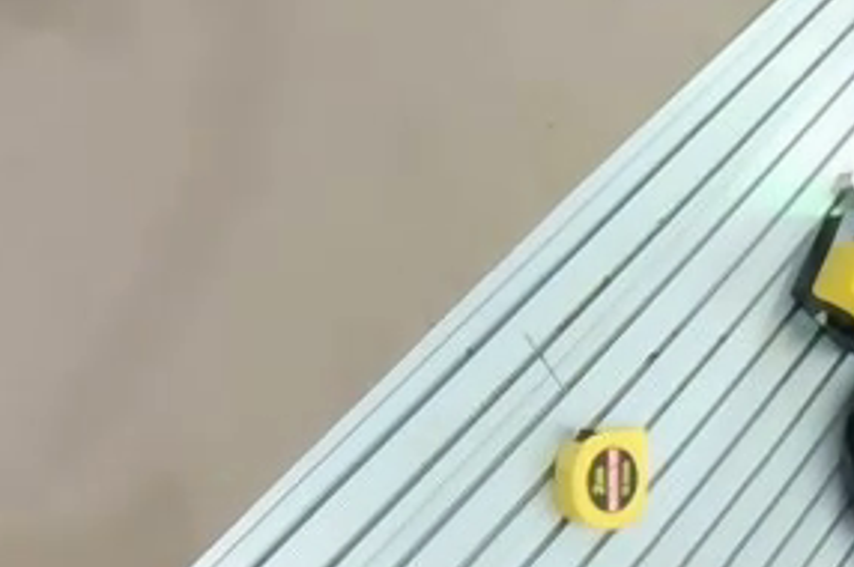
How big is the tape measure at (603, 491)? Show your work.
Physical size ~ 5.9 cm
Edges: (603, 431), (603, 529)
Size in pixels = 529 - 431 = 98 px
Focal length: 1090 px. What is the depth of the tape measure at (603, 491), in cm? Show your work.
Distance = focal length * physical size / size in pixels = 1090 * 5.9 / 98 = 65.6 cm
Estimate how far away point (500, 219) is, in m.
0.458
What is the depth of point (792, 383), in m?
0.745
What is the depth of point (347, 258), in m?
0.424
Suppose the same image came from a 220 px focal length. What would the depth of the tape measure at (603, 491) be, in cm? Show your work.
Distance = focal length * physical size / size in pixels = 220 * 5.9 / 98 = 13.2 cm
